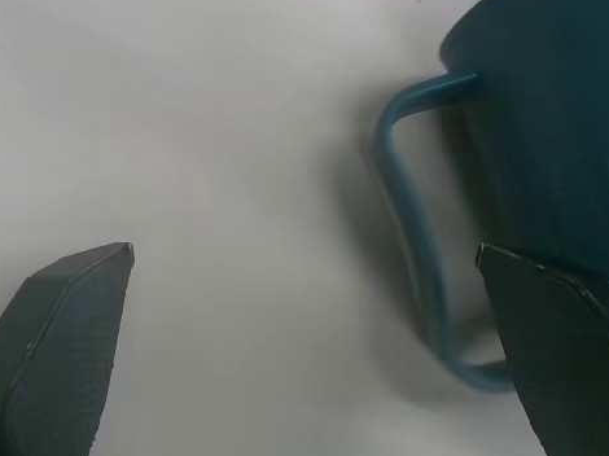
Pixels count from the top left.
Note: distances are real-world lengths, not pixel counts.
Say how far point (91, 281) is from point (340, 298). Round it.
3 in.
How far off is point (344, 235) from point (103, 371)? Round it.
3 in.
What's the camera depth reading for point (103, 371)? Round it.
3 in.
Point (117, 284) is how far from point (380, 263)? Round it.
3 in.
